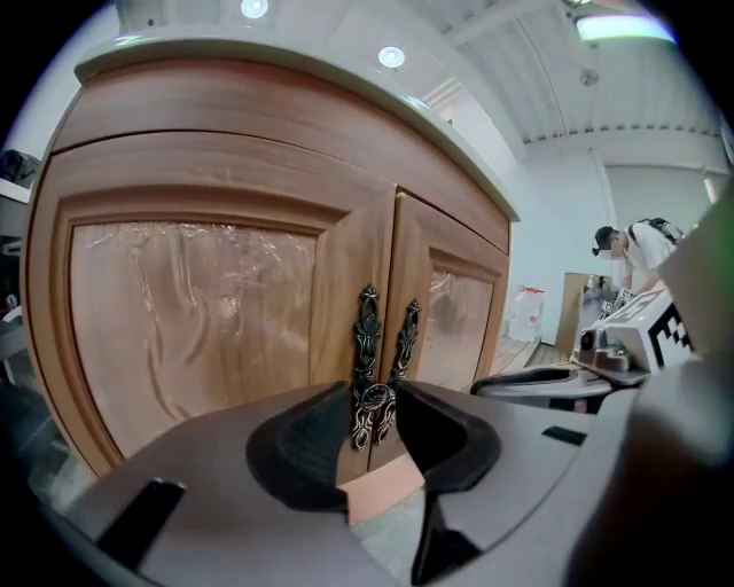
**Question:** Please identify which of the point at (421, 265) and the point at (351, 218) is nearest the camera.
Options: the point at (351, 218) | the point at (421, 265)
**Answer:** the point at (351, 218)

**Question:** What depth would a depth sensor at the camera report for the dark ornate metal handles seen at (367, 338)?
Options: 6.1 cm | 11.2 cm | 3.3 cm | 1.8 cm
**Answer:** 11.2 cm

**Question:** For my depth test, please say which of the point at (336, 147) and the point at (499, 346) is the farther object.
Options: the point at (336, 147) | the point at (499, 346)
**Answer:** the point at (499, 346)

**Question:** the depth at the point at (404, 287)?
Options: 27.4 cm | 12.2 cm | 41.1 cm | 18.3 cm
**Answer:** 12.2 cm

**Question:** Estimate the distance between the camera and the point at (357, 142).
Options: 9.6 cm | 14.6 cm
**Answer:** 9.6 cm

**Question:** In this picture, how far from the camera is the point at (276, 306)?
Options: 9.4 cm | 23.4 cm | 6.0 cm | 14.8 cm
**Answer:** 9.4 cm

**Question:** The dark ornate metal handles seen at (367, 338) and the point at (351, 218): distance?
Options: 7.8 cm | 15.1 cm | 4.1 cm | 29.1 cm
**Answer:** 7.8 cm

